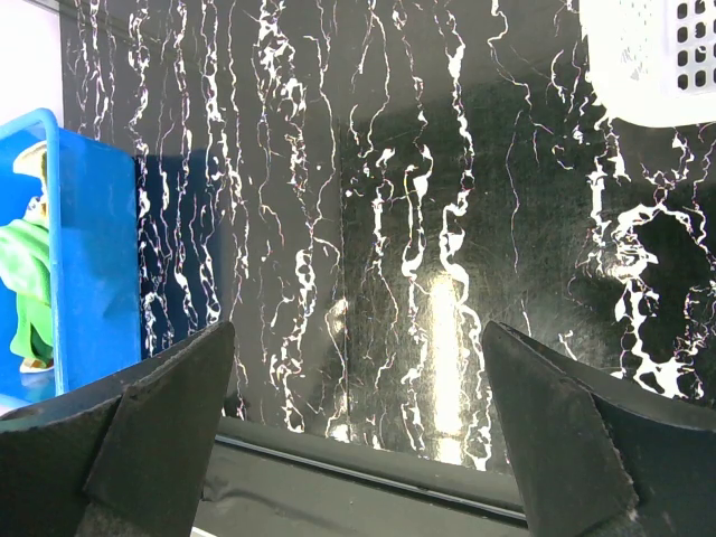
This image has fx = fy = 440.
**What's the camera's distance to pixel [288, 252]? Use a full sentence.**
Relative to the camera, pixel [288, 252] sits at a depth of 0.490 metres.

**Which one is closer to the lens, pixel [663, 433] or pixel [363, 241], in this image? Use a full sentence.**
Between pixel [363, 241] and pixel [663, 433], the nearer to the camera turns out to be pixel [663, 433].

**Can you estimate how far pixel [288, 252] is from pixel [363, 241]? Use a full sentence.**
The vector from pixel [363, 241] to pixel [288, 252] has a length of 0.099 metres.

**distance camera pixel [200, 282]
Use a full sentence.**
In camera coordinates, pixel [200, 282] has a depth of 0.572 metres.

